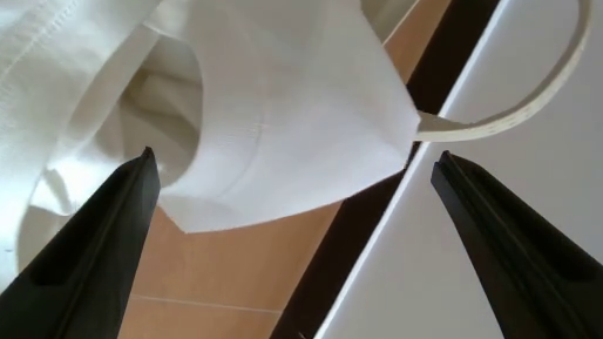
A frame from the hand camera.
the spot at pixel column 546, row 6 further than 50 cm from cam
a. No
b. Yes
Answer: b.
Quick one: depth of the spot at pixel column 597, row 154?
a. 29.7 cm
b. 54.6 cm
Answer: b.
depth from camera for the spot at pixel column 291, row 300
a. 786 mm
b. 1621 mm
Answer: a.
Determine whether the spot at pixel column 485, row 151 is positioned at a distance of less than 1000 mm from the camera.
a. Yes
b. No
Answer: a.
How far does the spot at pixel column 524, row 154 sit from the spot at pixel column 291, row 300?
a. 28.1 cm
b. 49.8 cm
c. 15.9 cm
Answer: b.
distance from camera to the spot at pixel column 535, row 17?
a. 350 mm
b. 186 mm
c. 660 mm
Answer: c.
